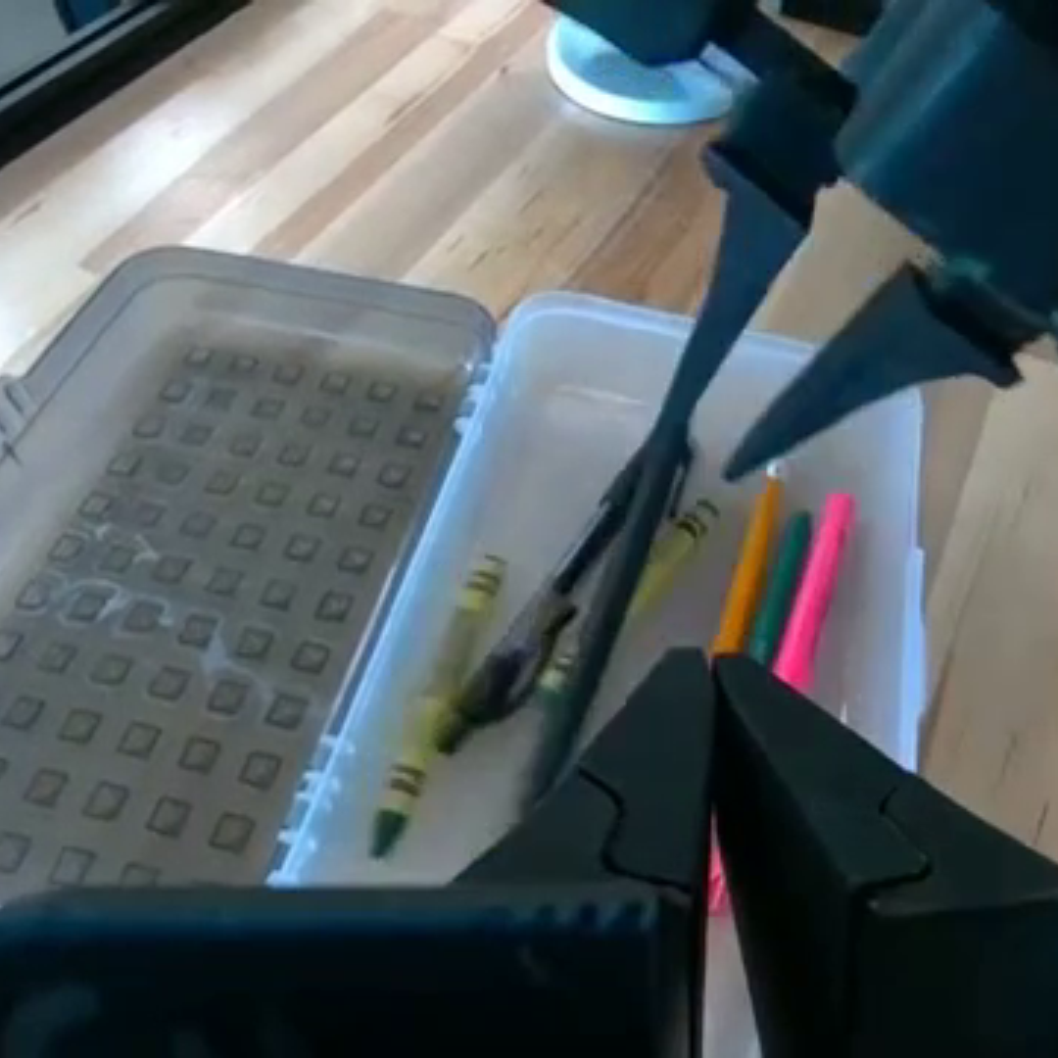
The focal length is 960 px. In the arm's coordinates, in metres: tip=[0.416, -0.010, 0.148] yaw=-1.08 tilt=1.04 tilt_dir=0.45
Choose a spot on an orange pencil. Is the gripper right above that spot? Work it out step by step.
Orange pencil: pixel (753, 556)
Where the gripper would land: (636, 1010)
Gap right in the picture ≈ 0.035 m
Gap up in the picture ≈ 0.127 m
Picture right, in the arm's axes = (cos(yaw), sin(yaw)) = (cos(-1.08), sin(-1.08)) = (0.471, -0.882)
Picture up, in the arm's axes = (-sin(yaw), cos(yaw)) = (0.882, 0.471)
Move = gap right × picture right + gap up × picture up = 0.035 × (0.471, -0.882) + 0.127 × (0.882, 0.471) = (0.128, 0.029) m
Target = tip + move = (0.416, -0.010) + (0.128, 0.029) = (0.544, 0.019) m
Length of the move = √(0.128² + 0.029²) = 0.131 m
Lined up (within 0.02 m)? 0.131 ≥ 0.02, so no
